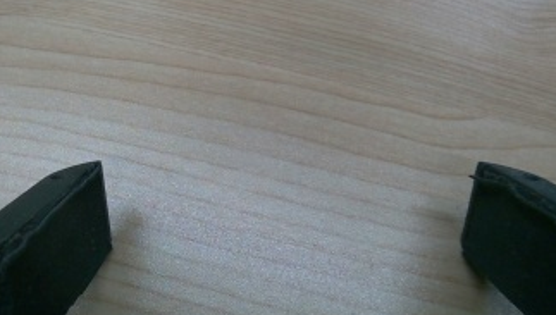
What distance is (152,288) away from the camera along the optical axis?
0.306ft

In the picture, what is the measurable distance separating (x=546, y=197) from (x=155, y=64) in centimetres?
11.0

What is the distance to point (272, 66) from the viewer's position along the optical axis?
0.408ft

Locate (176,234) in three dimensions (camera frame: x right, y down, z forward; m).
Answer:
(-0.027, 0.021, 0.099)

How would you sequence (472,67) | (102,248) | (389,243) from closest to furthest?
(102,248), (389,243), (472,67)

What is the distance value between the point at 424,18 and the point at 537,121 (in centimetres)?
5.0

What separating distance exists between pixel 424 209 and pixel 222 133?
62mm

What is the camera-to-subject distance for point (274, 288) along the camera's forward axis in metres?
0.095

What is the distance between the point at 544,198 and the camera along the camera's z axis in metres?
0.069

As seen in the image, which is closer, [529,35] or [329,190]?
[329,190]

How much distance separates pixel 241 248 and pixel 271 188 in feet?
0.061

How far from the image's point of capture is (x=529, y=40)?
13.5 cm

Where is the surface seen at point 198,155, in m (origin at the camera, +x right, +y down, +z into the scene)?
(-0.024, -0.001, 0.109)

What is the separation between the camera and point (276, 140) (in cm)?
11.3

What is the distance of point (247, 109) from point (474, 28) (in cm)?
8.7

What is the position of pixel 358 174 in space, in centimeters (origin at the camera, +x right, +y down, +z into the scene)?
(2.3, 0.5, 11.0)

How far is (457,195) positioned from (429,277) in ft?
0.084

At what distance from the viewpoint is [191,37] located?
128 mm

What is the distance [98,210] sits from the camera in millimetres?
76

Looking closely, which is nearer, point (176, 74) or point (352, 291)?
point (352, 291)

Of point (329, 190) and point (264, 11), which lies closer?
point (329, 190)

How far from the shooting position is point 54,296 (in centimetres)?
6.3

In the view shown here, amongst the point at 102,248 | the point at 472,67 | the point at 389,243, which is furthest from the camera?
the point at 472,67
